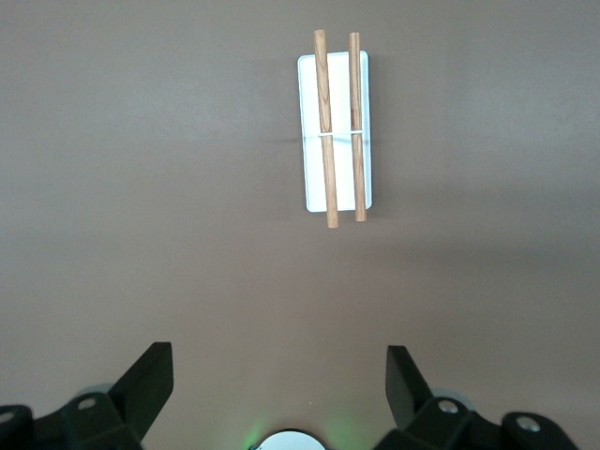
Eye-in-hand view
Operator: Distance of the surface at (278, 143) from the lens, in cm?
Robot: 58.7 cm
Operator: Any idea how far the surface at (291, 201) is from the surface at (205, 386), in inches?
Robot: 15.6 in
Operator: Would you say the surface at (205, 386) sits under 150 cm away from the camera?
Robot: Yes
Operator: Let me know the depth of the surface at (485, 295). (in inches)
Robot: 24.5 in
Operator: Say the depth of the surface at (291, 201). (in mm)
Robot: 607 mm
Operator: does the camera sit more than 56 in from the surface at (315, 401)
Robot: No
